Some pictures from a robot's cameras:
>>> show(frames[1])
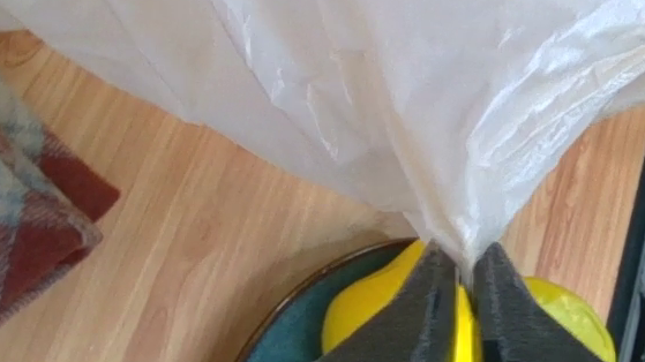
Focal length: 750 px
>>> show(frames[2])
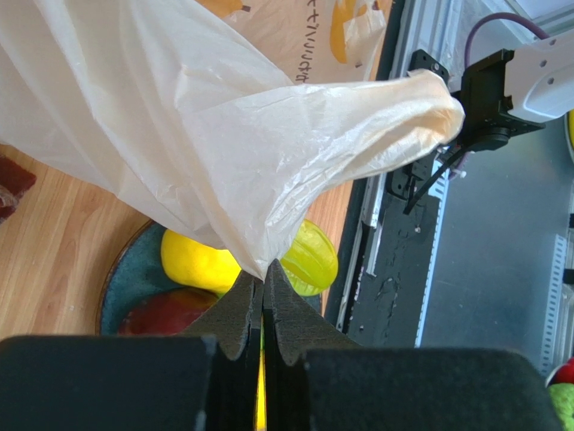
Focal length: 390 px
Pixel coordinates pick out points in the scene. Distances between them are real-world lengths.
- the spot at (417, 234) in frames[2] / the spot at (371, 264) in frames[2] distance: 9 cm.
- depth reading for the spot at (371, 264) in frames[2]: 47 cm.
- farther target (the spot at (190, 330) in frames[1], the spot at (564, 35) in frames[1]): The spot at (190, 330) in frames[1].
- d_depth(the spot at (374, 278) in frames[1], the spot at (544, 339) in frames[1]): 25 cm.
